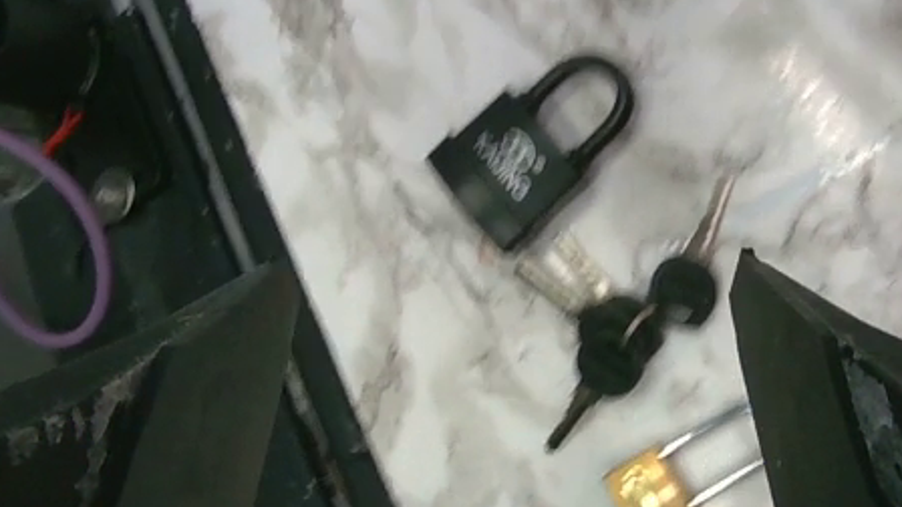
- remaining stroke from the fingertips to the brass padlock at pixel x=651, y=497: 0.8 inches.
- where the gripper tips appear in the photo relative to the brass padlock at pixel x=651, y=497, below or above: Above.
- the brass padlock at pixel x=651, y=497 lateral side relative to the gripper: Right.
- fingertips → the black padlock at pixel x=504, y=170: 6.9 inches.
